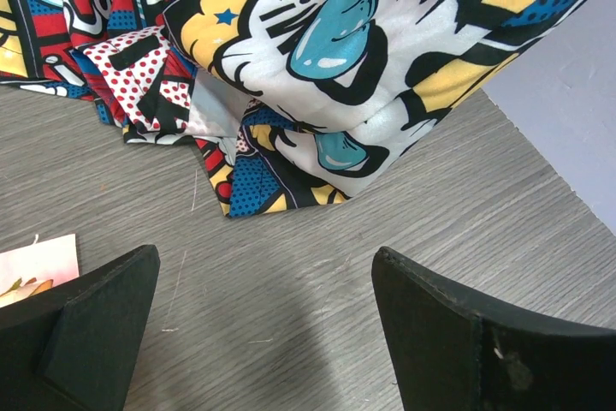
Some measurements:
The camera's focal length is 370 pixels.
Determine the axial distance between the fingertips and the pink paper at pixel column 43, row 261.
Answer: About 2.2cm
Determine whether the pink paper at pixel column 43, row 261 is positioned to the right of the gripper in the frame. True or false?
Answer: False
